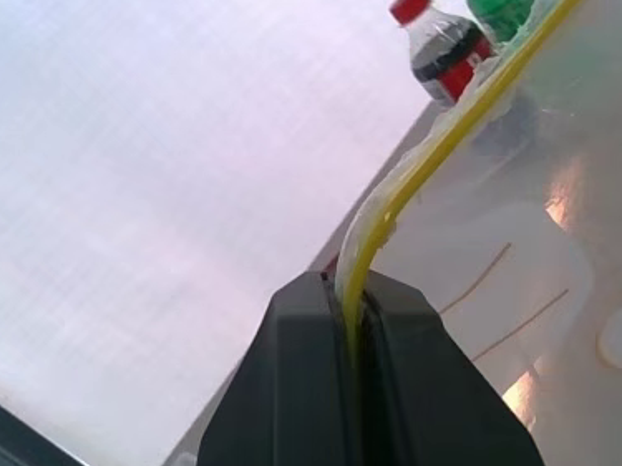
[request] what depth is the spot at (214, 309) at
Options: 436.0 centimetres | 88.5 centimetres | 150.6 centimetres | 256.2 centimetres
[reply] 88.5 centimetres
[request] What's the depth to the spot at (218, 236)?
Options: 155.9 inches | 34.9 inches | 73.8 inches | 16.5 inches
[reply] 34.9 inches
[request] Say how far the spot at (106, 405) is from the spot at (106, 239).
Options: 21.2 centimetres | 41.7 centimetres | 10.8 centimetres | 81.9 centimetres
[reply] 21.2 centimetres
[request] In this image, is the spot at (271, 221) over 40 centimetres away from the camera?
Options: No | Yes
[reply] Yes
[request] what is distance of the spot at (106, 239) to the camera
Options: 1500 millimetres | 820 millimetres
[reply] 820 millimetres
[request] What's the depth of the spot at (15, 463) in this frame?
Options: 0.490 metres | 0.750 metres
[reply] 0.750 metres
